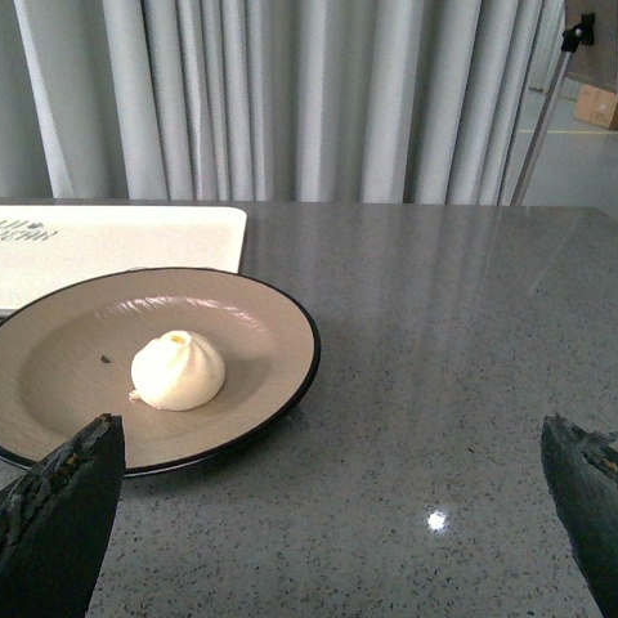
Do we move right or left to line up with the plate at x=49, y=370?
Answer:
Left.
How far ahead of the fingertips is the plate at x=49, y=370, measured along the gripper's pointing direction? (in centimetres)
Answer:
20.0 centimeters.
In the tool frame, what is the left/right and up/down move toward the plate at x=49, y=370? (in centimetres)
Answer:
Left: 16.2 centimeters, then down: 13.2 centimeters.
